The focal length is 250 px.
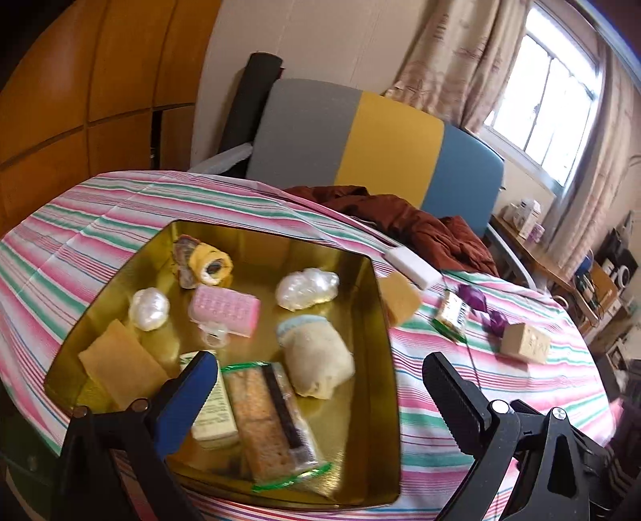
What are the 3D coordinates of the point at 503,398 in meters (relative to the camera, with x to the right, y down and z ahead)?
(0.259, 0.166, 0.242)

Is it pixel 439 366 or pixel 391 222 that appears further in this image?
pixel 391 222

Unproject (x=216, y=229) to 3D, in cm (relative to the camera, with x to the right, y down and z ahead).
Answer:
(-13.4, -6.6, 30.0)

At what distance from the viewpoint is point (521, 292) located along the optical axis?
498 millimetres

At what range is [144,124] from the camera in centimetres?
70.0

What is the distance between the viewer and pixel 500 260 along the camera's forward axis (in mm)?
1129

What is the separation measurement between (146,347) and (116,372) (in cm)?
5.9

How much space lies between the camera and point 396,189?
3.078ft

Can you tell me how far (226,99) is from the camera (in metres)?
1.006

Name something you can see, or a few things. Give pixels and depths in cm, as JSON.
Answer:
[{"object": "cream rolled cloth", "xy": [316, 356], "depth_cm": 19.4}, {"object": "snack bar", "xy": [272, 421], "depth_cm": 15.6}, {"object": "pink hair roller", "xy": [226, 311], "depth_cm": 22.3}, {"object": "gold tin", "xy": [384, 360], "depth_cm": 20.4}]

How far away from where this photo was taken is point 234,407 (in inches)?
6.28

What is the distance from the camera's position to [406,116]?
813mm

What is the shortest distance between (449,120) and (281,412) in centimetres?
130.0

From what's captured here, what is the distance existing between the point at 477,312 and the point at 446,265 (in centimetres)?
10.9

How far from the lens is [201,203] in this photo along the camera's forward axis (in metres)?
0.432

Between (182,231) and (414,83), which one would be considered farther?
(414,83)

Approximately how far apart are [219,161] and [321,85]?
0.549m

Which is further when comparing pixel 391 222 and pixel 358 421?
pixel 391 222
